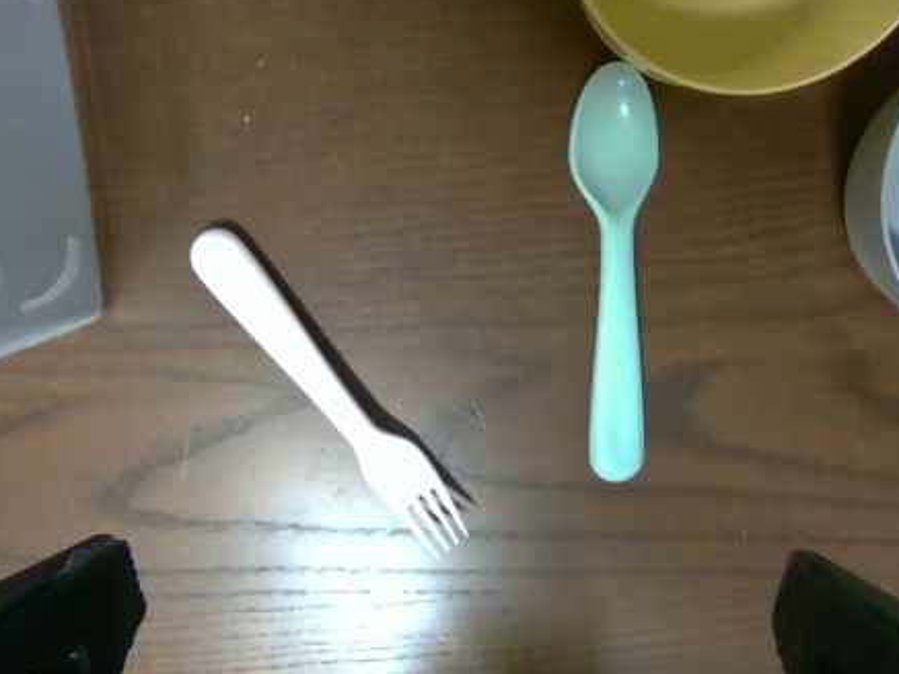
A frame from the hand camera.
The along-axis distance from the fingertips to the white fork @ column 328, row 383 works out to 16.9cm.
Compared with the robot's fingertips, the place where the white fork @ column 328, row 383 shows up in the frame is higher.
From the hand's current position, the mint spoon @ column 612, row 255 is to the right.
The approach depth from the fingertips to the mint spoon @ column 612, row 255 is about 17.6cm.
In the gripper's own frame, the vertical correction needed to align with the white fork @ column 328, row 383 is 5.2cm down.
